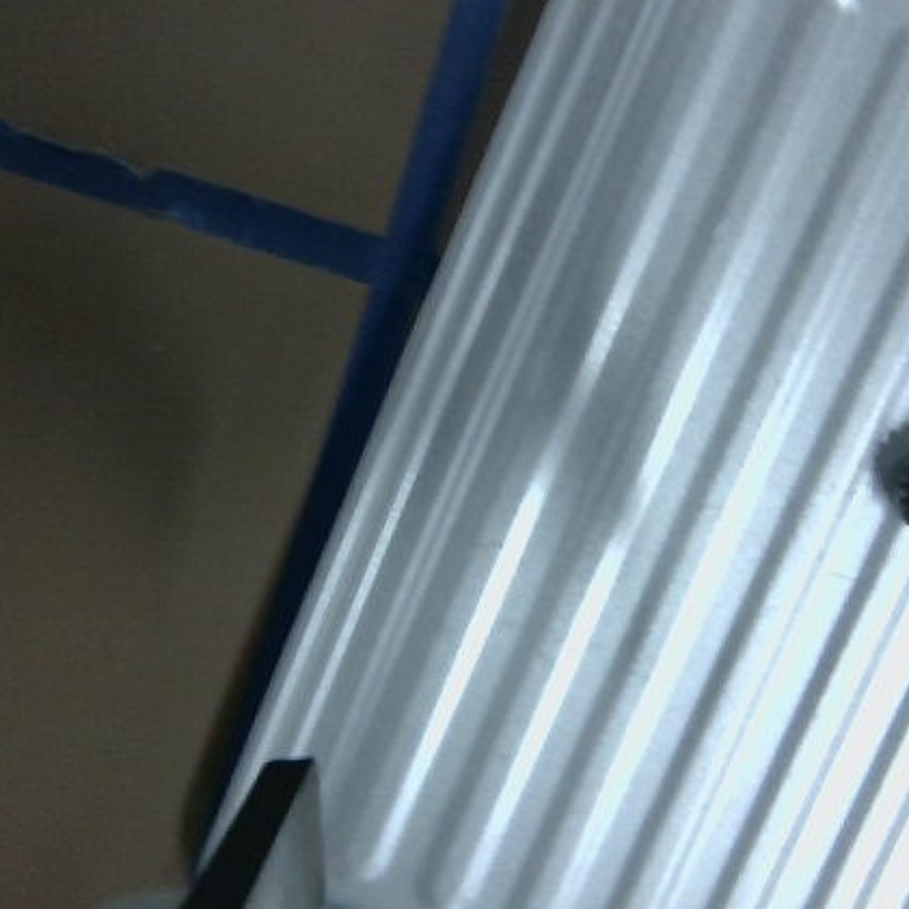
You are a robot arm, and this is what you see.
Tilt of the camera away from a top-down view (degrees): 10
